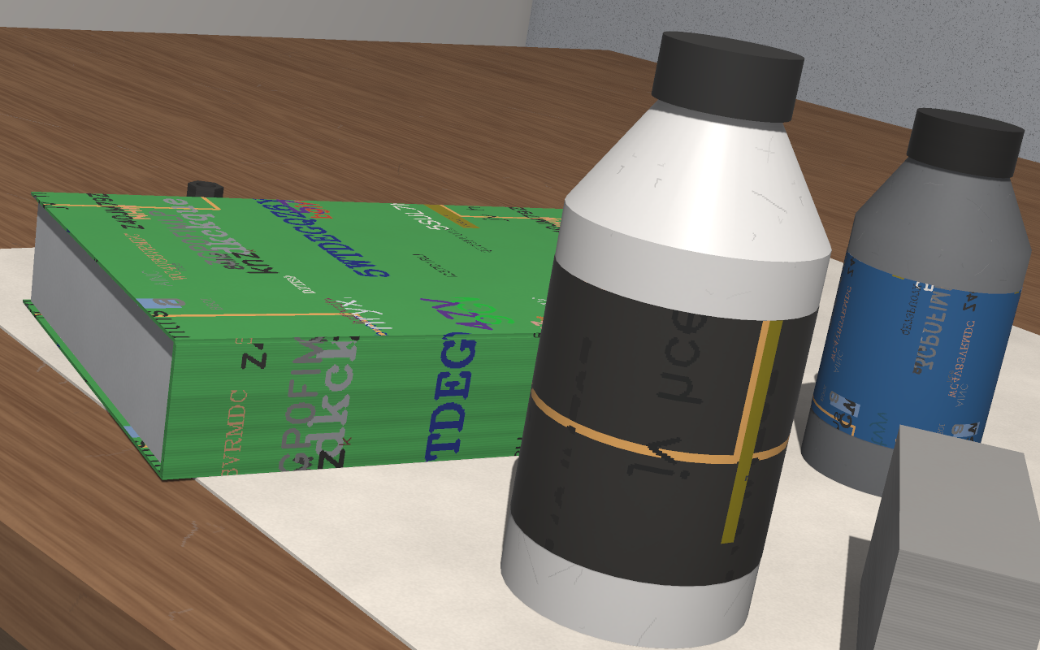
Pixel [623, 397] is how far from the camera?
31.8 cm
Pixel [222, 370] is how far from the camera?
37.1 cm
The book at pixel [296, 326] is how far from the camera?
38.8 cm
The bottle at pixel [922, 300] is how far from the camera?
42.5 cm
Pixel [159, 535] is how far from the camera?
34.6 cm
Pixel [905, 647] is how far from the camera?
30.1 cm
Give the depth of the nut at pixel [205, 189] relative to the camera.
63.9 cm
